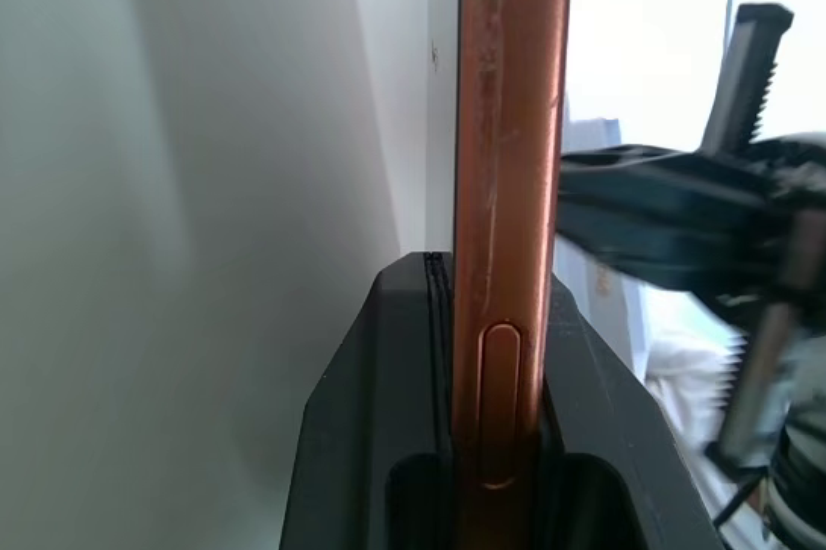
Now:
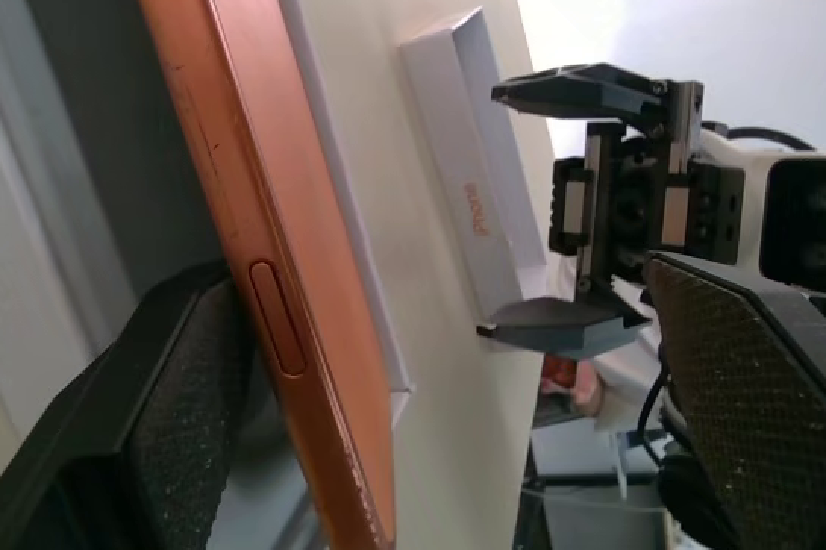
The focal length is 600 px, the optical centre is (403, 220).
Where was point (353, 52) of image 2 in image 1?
hidden
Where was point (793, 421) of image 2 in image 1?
on the gripper
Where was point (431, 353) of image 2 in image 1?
hidden
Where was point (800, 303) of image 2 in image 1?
on the gripper
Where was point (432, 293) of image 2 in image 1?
hidden
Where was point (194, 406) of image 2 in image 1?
on the gripper
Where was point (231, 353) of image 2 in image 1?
on the gripper
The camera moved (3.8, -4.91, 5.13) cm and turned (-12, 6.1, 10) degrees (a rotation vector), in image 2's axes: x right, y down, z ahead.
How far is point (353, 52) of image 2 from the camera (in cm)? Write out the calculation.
Match in image 1: hidden, so can't triangulate
Estimated depth ≈ 25.4 cm
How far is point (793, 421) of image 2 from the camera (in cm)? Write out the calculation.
Match in image 1: it moves with the camera, so can't triangulate
Estimated depth ≈ 6.3 cm
